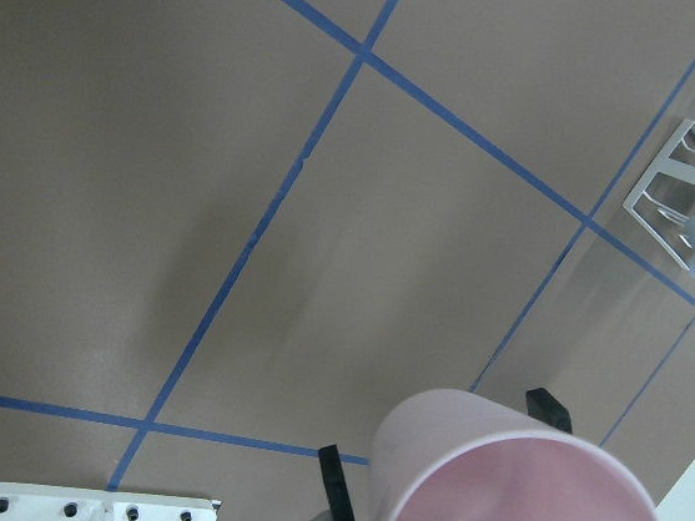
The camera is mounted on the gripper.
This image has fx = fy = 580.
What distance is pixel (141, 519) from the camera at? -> In this image, the depth of pixel (141, 519) is roughly 58.3 cm.
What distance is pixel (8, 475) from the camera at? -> In this image, the depth of pixel (8, 475) is roughly 50.2 cm.
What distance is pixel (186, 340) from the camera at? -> In this image, the depth of pixel (186, 340) is roughly 52.8 cm.
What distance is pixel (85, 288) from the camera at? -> In this image, the depth of pixel (85, 288) is roughly 46.2 cm.
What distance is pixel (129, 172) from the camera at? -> In this image, the depth of pixel (129, 172) is roughly 43.9 cm.
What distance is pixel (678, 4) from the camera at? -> In this image, the depth of pixel (678, 4) is roughly 63.5 cm.
